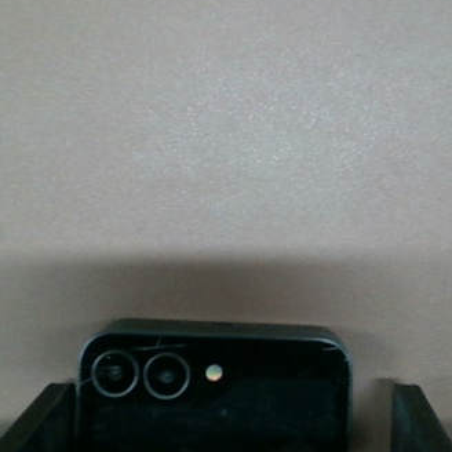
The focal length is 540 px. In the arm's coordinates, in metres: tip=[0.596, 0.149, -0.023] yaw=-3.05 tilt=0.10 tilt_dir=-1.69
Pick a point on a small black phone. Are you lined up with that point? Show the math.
Small black phone: at (215, 423)
Going straight down, the gripper lands at: (235, 396)
Offset right in the picture ~ -0.004 m
Offset up in the picture ~ 0.003 m
Picture right, in the arm's axes = (cos(yaw), sin(yaw)) = (cos(-3.05), sin(-3.05)) = (-0.996, -0.091)
Picture up, in the arm's axes = (-sin(yaw), cos(yaw)) = (0.091, -0.996)
Move = offset right * picture right + offset up * picture up = -0.004 * (-0.996, -0.091) + 0.003 * (0.091, -0.996) = (0.004, -0.003) m
Target = tip + move = (0.596, 0.149) + (0.004, -0.003) = (0.600, 0.146) m
Length of the move = sqrt(0.004**2 + (-0.003)**2) = 0.005 m
Lined up (within 0.02 m)? 0.005 < 0.02, so yes
